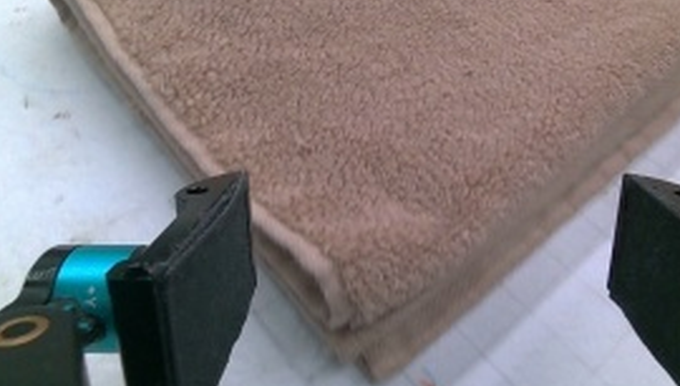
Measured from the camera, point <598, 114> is 16.5 centimeters away.
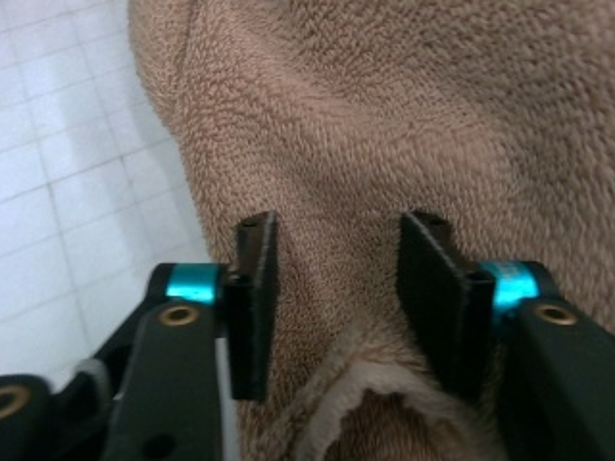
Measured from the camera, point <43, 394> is 5.2 centimeters away.
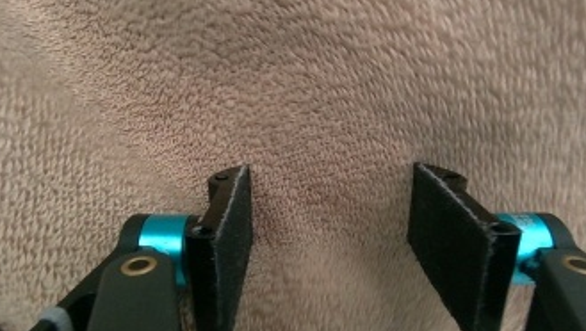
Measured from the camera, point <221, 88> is 11.1 centimeters away.
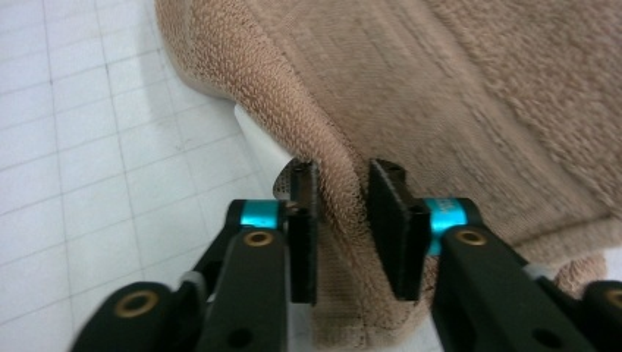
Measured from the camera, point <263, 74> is 11.4 centimeters away.
